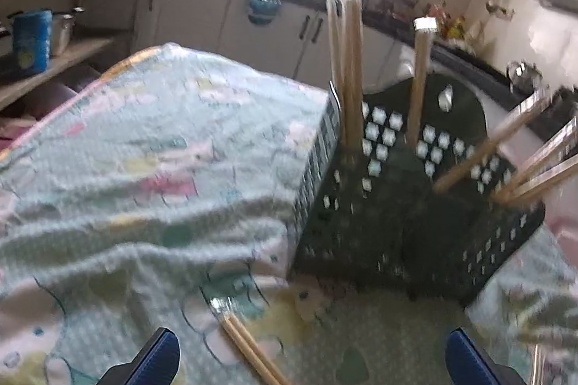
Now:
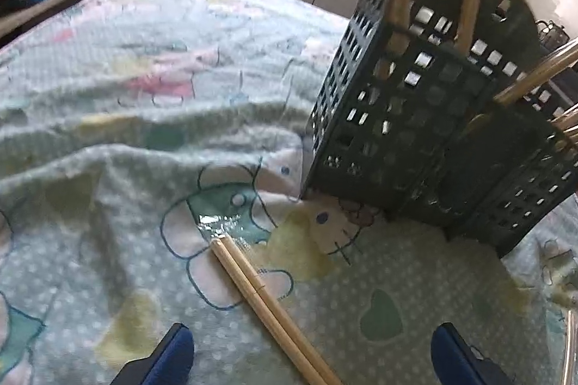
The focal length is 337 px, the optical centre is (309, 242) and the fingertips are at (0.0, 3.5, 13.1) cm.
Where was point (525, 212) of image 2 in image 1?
[481, 270]
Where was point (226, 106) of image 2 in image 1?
[223, 205]
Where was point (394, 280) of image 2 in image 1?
[363, 339]
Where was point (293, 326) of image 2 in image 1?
[283, 378]
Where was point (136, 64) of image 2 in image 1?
[144, 162]
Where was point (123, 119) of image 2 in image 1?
[142, 220]
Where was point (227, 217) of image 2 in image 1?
[230, 298]
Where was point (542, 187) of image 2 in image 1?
[493, 248]
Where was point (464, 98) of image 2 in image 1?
[408, 193]
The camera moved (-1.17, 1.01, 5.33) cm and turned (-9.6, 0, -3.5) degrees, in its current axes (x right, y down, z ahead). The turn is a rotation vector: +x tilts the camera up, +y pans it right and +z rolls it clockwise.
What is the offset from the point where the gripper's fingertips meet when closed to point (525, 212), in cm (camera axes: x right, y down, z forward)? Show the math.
Match in image 1: (481, 270)
Lens distortion: too large to triangulate
Depth by eye: about 20.4 cm
Right of the camera: about 15.4 cm
Down from the camera: about -2.2 cm
Offset = (right, down, depth) - fingertips = (15.4, -2.2, 20.4) - (0.0, 3.5, 13.1) = (15.4, -5.7, 7.3) cm
Would the fingertips close on that exact spot? no
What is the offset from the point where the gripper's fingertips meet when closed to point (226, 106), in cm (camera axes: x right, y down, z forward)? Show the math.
Match in image 1: (223, 205)
Lens distortion: too large to triangulate
Depth by eye: about 20.1 cm
Right of the camera: about -5.4 cm
Down from the camera: about -8.8 cm
Offset = (right, down, depth) - fingertips = (-5.4, -8.8, 20.1) - (0.0, 3.5, 13.1) = (-5.4, -12.3, 7.0) cm
Would the fingertips close on that exact spot? no
